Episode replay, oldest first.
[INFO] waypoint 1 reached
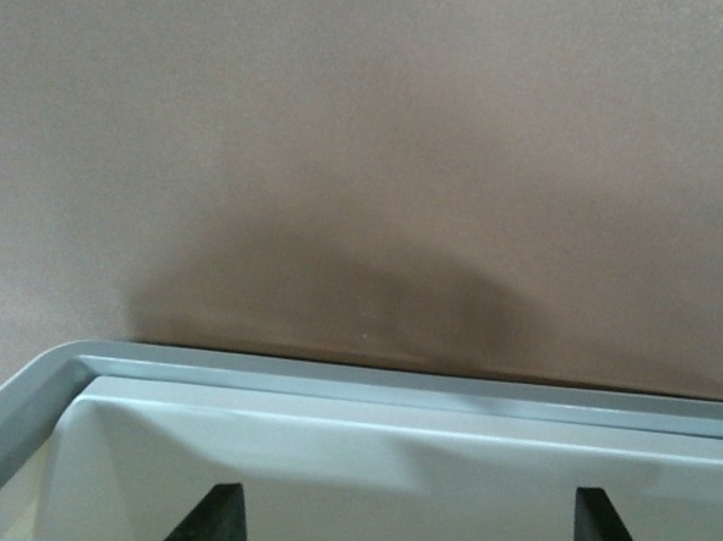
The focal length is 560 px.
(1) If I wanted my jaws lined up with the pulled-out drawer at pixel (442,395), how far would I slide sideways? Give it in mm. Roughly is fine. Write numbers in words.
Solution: right nine millimetres
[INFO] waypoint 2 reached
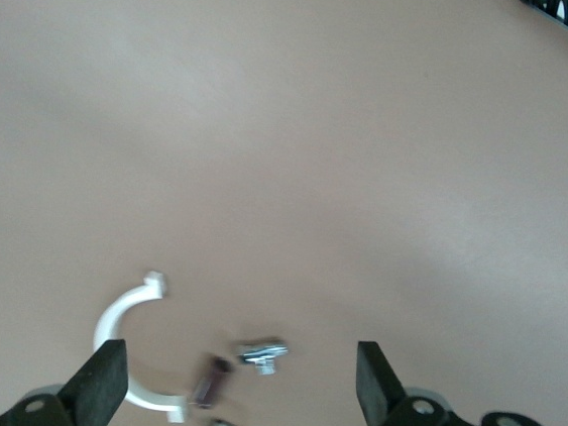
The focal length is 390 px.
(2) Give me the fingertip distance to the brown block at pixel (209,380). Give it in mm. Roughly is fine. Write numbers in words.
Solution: three hundred sixty millimetres
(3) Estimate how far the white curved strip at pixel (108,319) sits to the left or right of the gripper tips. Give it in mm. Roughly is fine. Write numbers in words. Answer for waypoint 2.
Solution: left one hundred ninety millimetres
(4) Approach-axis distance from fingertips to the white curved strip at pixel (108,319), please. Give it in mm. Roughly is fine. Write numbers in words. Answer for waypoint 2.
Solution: three hundred twenty-one millimetres
